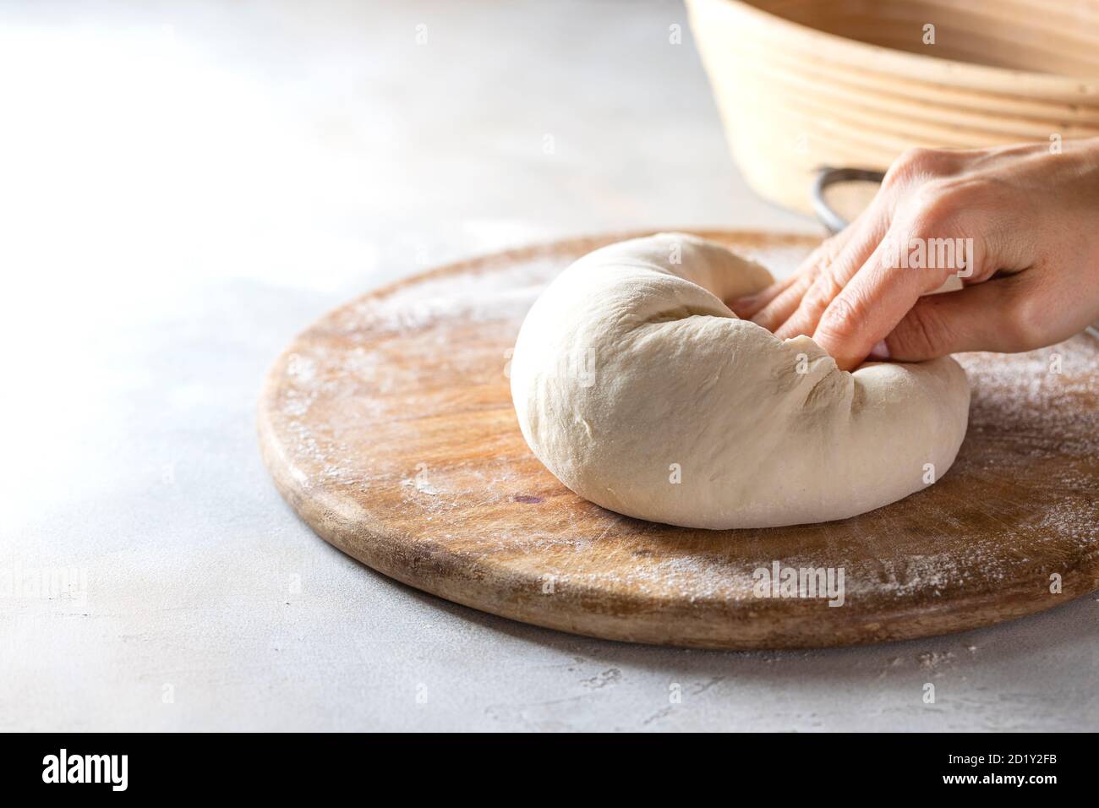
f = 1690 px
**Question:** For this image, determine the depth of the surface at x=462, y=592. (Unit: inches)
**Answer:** Approximately 26.6 inches.

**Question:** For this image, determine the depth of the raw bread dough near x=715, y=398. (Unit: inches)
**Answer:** Approximately 26.9 inches.

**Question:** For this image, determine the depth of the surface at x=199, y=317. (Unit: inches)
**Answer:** Approximately 39.0 inches.

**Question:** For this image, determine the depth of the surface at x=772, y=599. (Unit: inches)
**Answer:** Approximately 25.6 inches.

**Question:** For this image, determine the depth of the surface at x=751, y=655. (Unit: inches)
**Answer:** Approximately 25.8 inches.

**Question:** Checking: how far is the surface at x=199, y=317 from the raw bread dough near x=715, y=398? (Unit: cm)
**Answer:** Approximately 41.4 centimeters.

